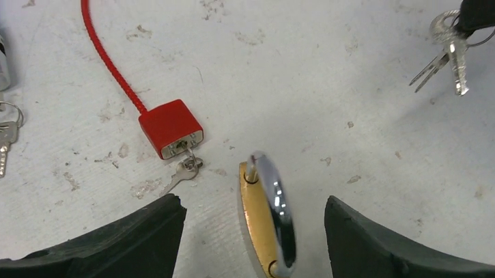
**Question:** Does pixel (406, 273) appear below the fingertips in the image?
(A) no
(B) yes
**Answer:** (B) yes

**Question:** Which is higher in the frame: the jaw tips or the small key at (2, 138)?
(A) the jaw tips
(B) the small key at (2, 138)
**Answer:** (B) the small key at (2, 138)

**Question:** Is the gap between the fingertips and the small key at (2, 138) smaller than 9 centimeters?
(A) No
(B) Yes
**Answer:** (A) No

